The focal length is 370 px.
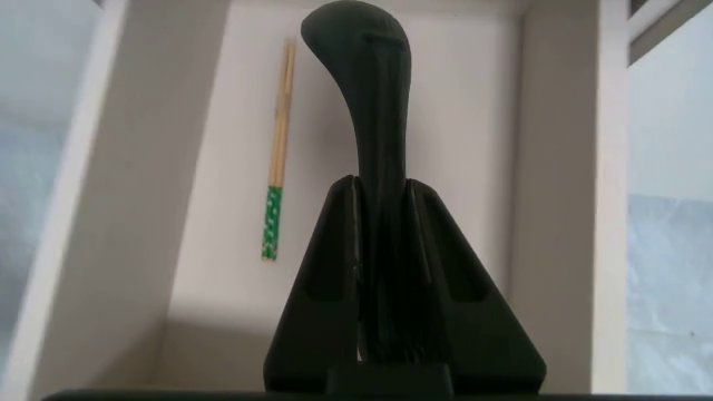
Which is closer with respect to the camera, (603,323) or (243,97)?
(603,323)

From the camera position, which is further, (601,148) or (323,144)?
(323,144)

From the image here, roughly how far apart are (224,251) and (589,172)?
328 millimetres

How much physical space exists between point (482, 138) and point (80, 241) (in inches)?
14.26

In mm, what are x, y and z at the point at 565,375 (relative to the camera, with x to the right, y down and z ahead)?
(139, 116, 235)

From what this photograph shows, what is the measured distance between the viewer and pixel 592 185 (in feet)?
0.764

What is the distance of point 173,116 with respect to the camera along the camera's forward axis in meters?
0.337

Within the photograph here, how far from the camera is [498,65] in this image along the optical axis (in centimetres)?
38.9

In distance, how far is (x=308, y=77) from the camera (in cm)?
40.8

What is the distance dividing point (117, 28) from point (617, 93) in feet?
1.144

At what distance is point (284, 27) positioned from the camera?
0.418 metres

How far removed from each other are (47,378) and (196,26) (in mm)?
315

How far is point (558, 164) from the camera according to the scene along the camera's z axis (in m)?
0.279

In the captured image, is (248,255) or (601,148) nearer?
(601,148)

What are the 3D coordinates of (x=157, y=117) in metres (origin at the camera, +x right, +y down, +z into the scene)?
(-0.169, -0.071, 0.313)

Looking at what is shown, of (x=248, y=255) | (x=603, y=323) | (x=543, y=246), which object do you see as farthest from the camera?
(x=248, y=255)

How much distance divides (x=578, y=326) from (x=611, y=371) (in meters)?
0.028

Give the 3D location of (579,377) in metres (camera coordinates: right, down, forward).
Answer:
(0.141, 0.111, 0.223)

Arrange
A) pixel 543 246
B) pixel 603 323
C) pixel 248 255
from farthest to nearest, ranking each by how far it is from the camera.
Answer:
pixel 248 255, pixel 543 246, pixel 603 323

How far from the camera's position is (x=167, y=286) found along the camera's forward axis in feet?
1.174

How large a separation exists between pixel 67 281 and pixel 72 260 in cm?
1.4

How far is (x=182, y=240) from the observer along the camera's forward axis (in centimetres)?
37.5

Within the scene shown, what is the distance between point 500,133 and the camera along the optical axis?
379 mm
